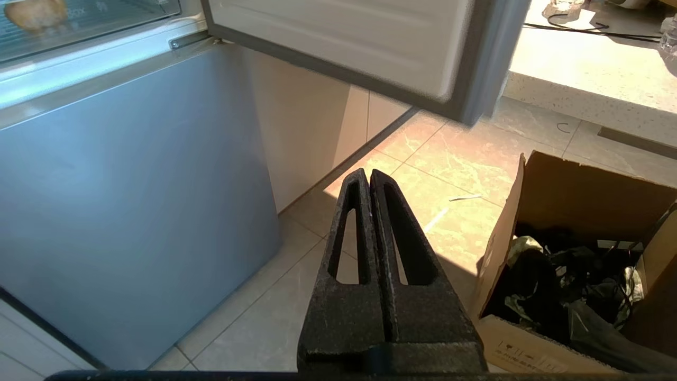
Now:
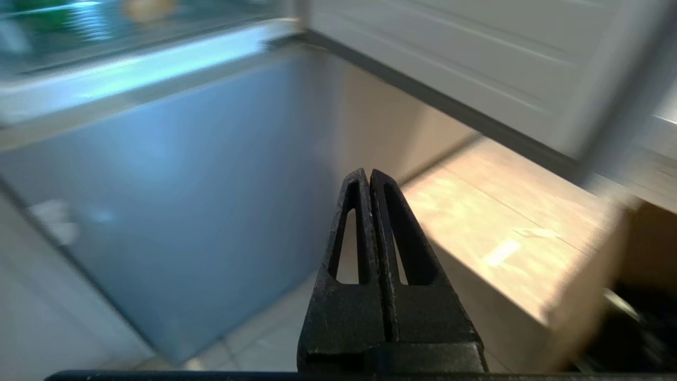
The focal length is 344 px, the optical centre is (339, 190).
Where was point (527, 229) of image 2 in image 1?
[456, 195]
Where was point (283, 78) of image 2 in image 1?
[197, 74]
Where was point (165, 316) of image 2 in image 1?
[111, 330]
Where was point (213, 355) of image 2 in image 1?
[172, 361]
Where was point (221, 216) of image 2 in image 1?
[155, 219]
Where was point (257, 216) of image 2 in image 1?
[194, 215]
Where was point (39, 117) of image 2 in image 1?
out of view
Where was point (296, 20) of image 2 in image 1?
[200, 17]
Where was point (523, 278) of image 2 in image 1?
[457, 239]
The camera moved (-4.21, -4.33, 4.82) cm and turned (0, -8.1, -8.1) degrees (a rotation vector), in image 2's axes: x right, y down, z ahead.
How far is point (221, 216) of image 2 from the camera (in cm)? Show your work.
In image 1: (155, 219)
Lens distortion: small
With the camera's turn undone = (155, 219) rotated by (0, 8.1, 8.1) degrees = (211, 196)
Shift in y = 196 − 216 = -20 px
Pixels from centre = 196 − 190 = 6 px
Depth = (focal length × move down − pixels from centre × move ahead) / shift = (344 × (-4.33) − 6 × 4.82) / (-20) = (-1489.52 − 28.92) / (-20) = -1518.44 / (-20) = 75.9 cm
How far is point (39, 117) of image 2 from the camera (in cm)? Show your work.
In image 1: out of view, so can't triangulate
Depth ≈ 46.0 cm
